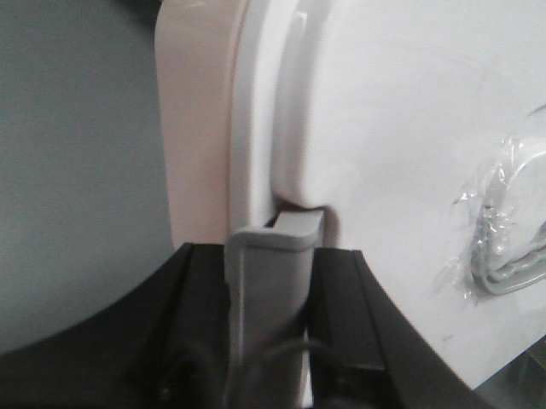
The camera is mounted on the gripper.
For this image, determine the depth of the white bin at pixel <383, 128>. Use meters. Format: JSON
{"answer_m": 0.128}
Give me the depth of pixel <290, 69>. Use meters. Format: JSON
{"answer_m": 0.102}
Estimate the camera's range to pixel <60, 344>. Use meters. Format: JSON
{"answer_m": 0.065}
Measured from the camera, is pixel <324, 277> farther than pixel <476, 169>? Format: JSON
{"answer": false}
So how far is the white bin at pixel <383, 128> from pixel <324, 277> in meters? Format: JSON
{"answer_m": 0.056}
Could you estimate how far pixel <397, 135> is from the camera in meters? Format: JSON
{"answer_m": 0.134}
